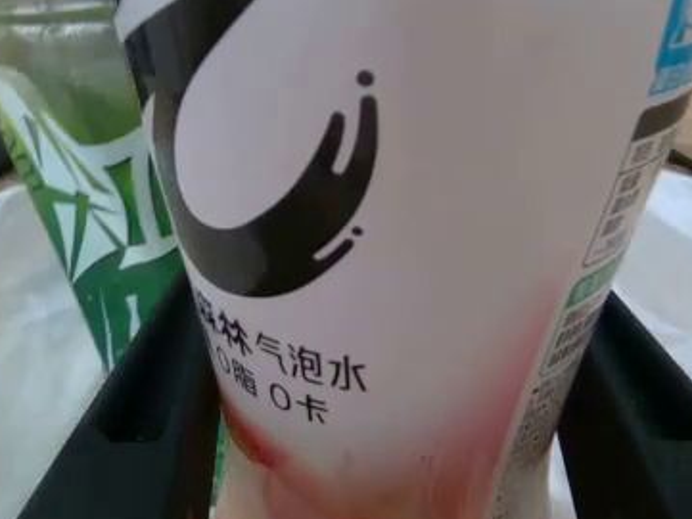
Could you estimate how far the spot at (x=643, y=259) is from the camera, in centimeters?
18.3 centimeters.
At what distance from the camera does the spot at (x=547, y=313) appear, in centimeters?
6.8 centimeters.
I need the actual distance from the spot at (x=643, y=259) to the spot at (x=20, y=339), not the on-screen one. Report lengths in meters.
0.193 meters.
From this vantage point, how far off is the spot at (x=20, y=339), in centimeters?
19.9 centimeters.
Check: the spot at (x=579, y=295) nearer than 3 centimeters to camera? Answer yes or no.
No.
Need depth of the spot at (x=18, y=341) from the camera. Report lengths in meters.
0.199 meters.
